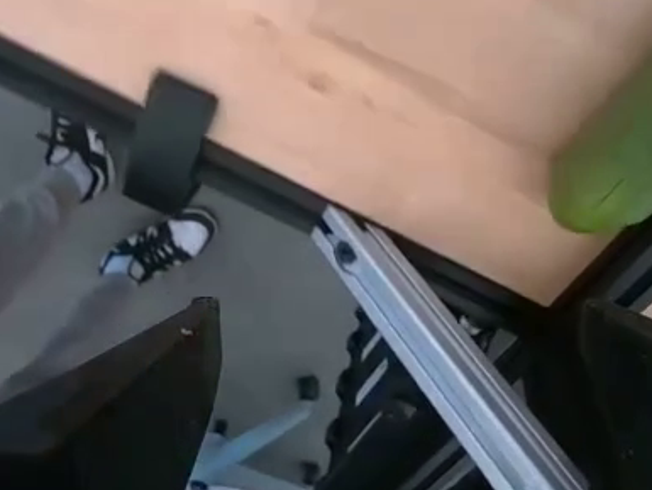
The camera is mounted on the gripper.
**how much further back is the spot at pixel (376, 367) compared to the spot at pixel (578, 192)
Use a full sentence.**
The extra depth of the spot at pixel (376, 367) over the spot at pixel (578, 192) is 18.5 centimeters.

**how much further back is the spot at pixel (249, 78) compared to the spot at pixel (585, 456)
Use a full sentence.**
The extra depth of the spot at pixel (249, 78) over the spot at pixel (585, 456) is 2.9 centimeters.

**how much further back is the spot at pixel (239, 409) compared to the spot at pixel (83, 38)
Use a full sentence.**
The extra depth of the spot at pixel (239, 409) over the spot at pixel (83, 38) is 147.8 centimeters.

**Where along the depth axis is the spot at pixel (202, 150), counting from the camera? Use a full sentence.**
The camera sees the spot at pixel (202, 150) at a depth of 22.1 centimeters.

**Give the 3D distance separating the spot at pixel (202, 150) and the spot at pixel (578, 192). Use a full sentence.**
The 3D distance between the spot at pixel (202, 150) and the spot at pixel (578, 192) comes to 14.3 centimeters.

